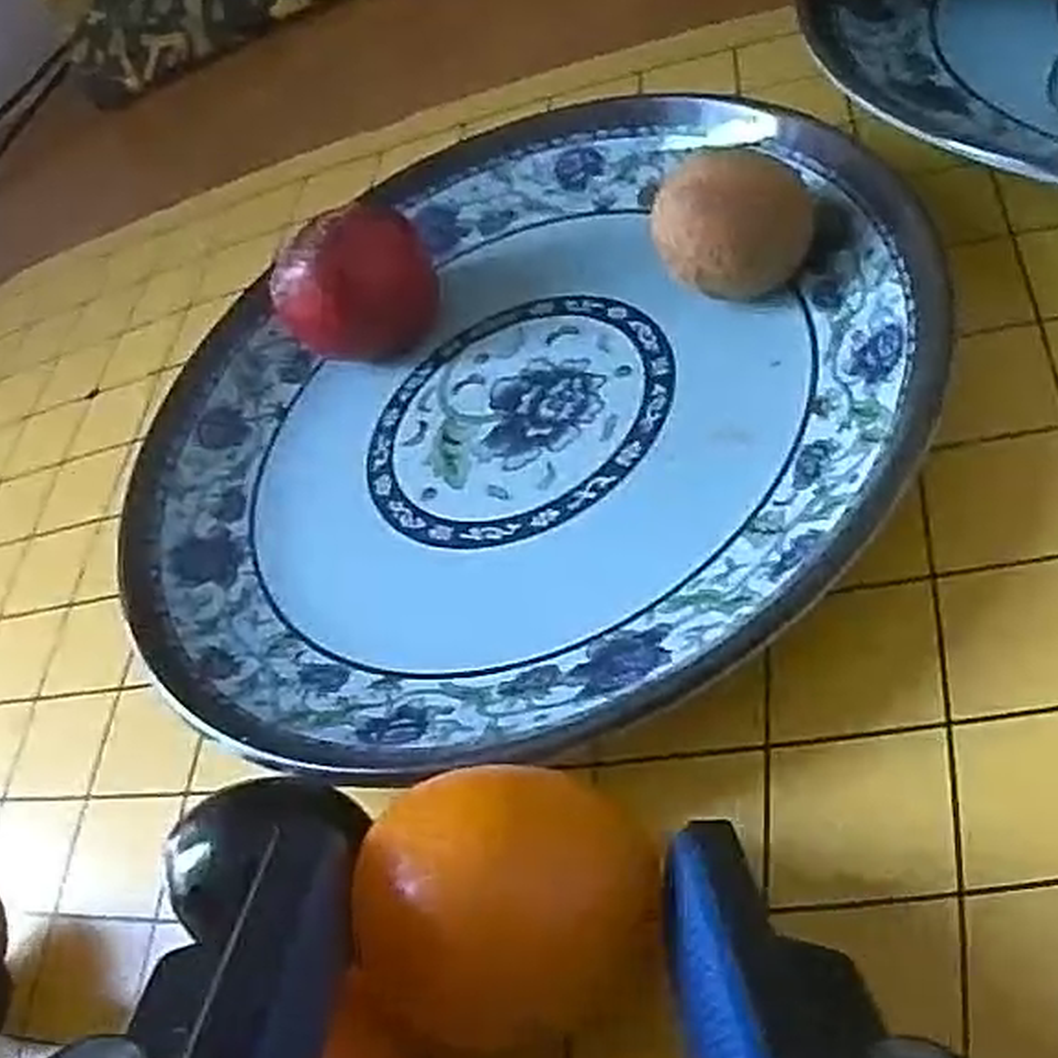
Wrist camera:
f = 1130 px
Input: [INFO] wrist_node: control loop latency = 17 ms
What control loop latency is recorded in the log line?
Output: The recorded control loop latency is 17 ms.
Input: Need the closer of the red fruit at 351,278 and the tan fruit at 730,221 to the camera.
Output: the tan fruit
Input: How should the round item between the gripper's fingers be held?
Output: Gently, without squeezing hard
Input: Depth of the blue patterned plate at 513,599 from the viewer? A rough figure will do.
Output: roughly 167 millimetres
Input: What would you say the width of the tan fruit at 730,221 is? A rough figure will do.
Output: roughly 27 millimetres
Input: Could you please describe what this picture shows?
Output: A gripper with blue-lined fingers is positioned around an orange in front of a floral-patterned plate holding a red round object and a brown round object, on a yellow surface marked with a grid.
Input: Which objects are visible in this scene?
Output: Orange, red round object, brown round object, patterned plates, gripper fingers, yellow grid surface
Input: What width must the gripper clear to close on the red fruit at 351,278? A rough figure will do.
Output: roughly 31 millimetres
